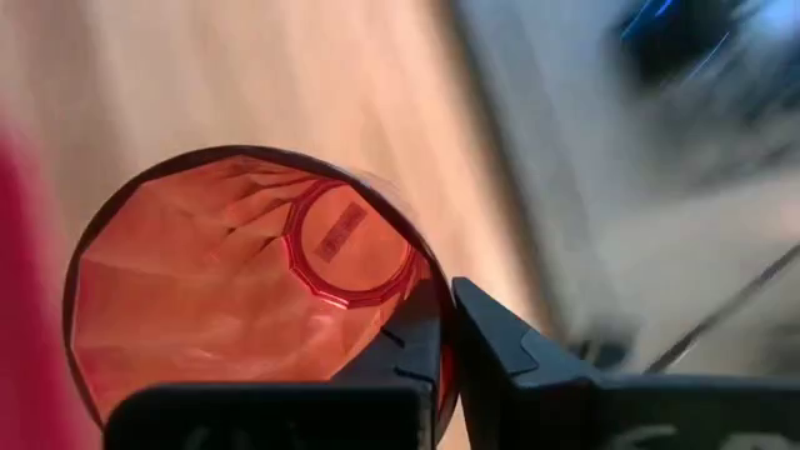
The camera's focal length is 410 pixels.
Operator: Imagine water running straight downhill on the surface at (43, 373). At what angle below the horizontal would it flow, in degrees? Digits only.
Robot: 1
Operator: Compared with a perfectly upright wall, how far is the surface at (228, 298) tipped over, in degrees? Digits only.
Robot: 73
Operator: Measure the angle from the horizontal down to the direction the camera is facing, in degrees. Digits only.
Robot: 54
